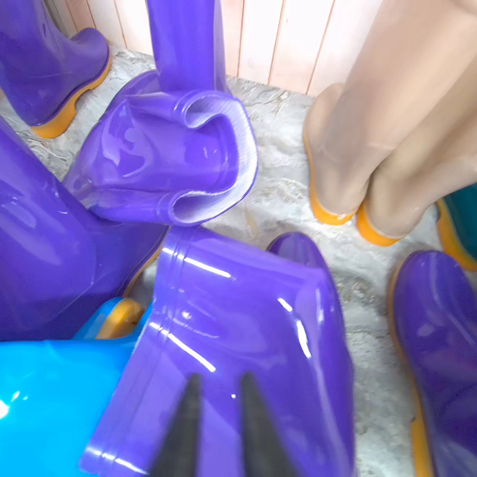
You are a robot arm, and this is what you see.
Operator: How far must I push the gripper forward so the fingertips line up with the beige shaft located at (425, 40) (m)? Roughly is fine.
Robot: 0.15
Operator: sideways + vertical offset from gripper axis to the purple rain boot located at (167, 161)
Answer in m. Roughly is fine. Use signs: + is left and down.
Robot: (0.05, -0.03)
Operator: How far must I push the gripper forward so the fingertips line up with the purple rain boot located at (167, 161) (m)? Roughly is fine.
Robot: 0.19
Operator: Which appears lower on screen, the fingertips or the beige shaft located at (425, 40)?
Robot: the fingertips
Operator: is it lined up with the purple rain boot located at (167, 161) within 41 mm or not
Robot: no
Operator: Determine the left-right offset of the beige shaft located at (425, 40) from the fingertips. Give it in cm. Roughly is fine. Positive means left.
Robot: -13
